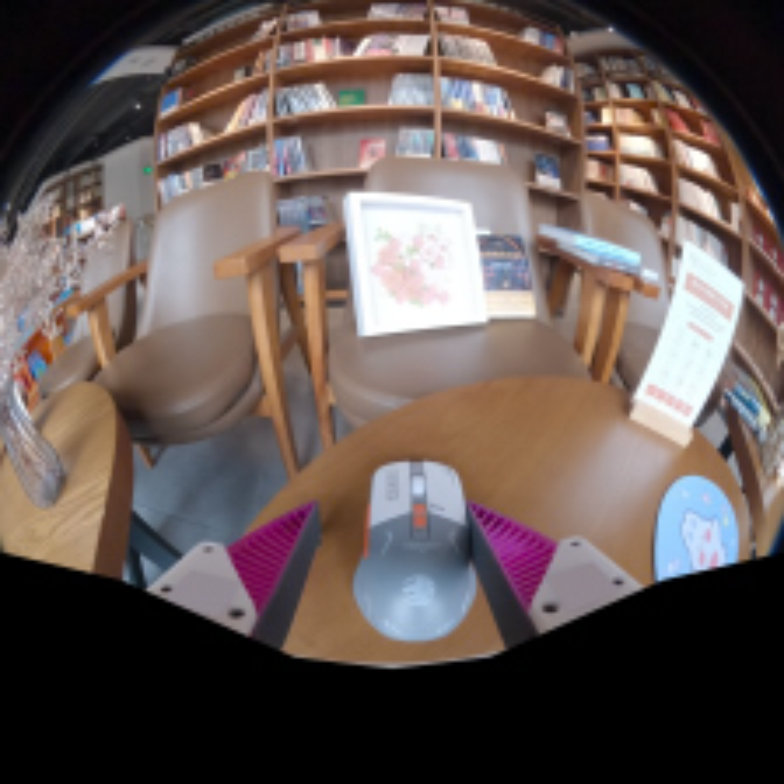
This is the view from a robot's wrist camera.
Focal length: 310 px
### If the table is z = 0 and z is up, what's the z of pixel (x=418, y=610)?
About 0.045 m.

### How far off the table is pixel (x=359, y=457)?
About 0.000 m.

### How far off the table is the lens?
About 0.194 m.

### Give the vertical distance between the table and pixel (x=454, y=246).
About 0.057 m.

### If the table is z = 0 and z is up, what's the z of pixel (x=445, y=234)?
About 0.083 m.

